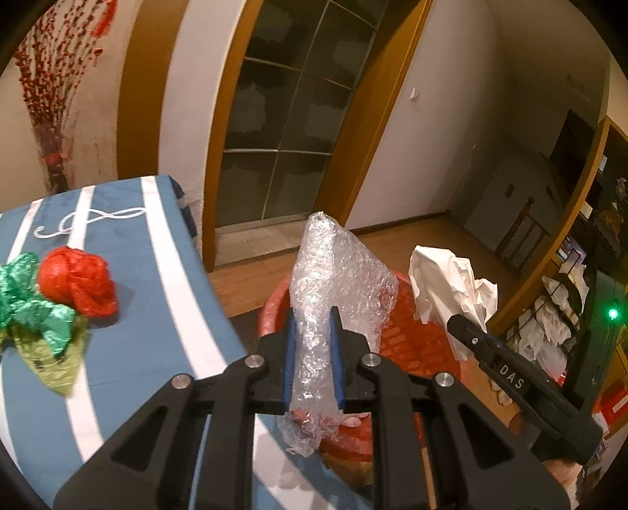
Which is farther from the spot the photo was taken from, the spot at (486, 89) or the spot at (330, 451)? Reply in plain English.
Between the spot at (486, 89) and the spot at (330, 451), the object deeper in the scene is the spot at (486, 89).
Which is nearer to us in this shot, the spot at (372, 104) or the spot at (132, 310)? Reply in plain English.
Of the spot at (132, 310) and the spot at (372, 104), the one nearer the lens is the spot at (132, 310).
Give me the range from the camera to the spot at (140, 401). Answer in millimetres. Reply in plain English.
From the look of it, the spot at (140, 401) is 124 mm from the camera.
